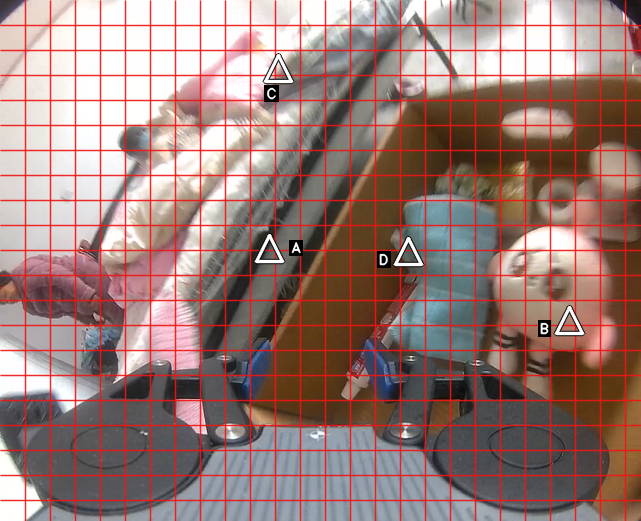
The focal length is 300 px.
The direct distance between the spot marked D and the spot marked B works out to 17.9 centimeters.
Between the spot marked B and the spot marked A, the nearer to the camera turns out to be the spot marked B.
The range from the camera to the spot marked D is 29.7 centimeters.
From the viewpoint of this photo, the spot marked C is 74.2 centimeters away.
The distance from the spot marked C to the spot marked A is 55.8 centimeters.
